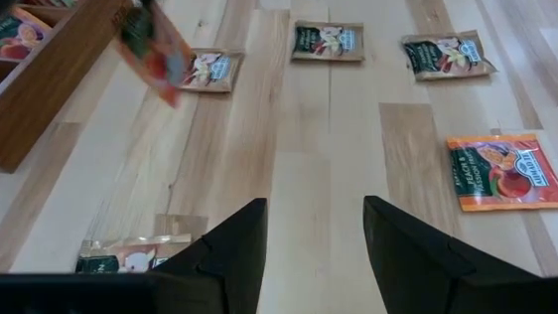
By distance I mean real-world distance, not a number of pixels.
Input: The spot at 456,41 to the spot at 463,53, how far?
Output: 1.9 centimetres
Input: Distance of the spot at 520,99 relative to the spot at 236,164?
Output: 25.4 centimetres
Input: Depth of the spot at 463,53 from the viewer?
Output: 30.3 centimetres
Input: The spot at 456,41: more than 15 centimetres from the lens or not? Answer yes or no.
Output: yes
